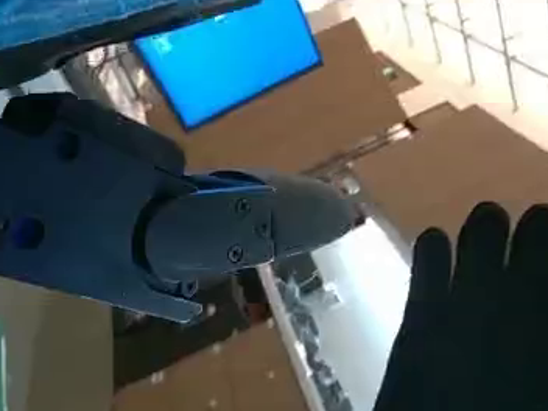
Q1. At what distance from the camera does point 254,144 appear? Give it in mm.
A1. Approximately 3460mm.

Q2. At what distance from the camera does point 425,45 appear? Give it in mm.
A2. Approximately 5192mm.

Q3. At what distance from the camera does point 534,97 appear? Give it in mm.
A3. Approximately 4248mm.

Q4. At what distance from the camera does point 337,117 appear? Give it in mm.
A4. Approximately 3465mm.

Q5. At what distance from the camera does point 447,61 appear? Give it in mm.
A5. Approximately 5078mm.

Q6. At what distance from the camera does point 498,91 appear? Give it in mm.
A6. Approximately 4540mm.

